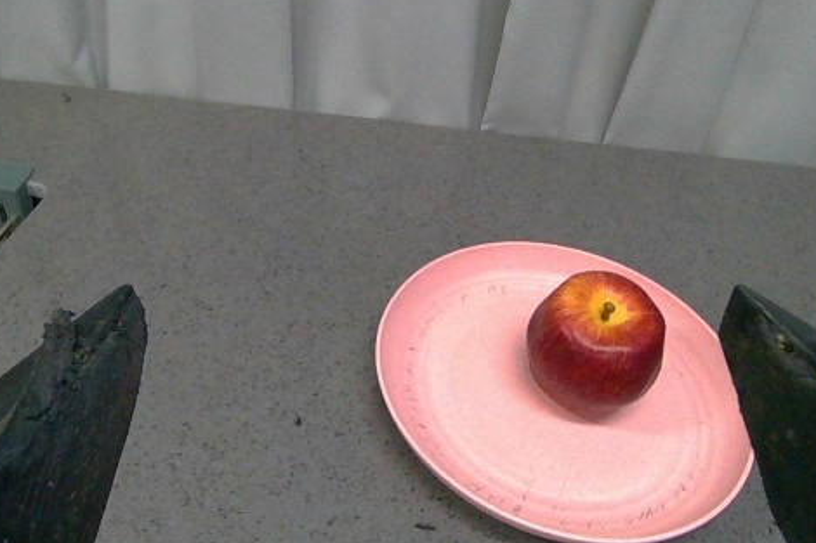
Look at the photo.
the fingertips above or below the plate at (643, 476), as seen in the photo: above
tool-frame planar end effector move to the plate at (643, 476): right: 0.149 m and down: 0.272 m
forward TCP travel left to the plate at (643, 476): 0.175 m
